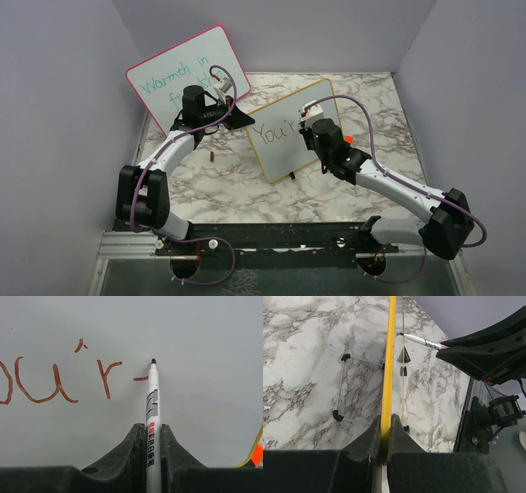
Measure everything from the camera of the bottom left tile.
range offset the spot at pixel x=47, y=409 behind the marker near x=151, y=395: 2 inches
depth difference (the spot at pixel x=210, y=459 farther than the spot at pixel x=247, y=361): 3 inches
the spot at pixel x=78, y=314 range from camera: 6 inches
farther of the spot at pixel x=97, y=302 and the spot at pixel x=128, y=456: The spot at pixel x=97, y=302
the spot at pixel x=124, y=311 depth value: 6 inches
